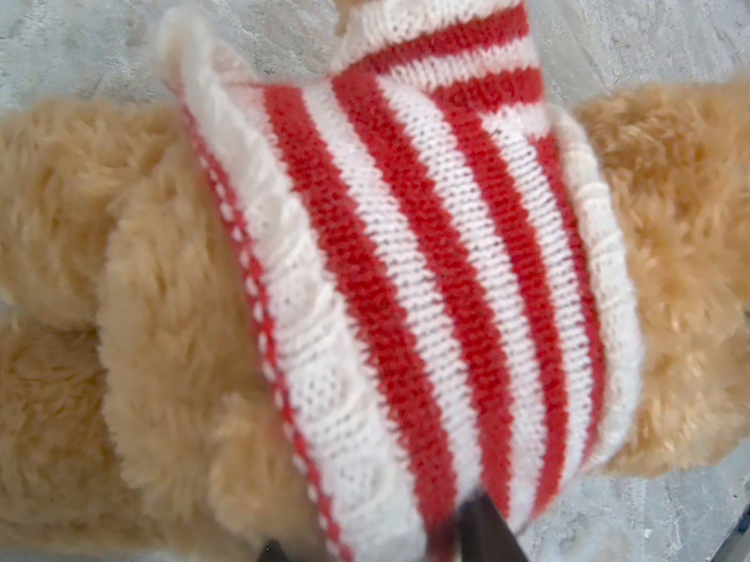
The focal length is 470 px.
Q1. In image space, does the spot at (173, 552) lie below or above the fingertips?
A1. below

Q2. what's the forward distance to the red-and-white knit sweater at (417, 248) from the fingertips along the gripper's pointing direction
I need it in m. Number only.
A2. 0.006

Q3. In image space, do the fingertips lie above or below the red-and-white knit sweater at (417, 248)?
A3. below

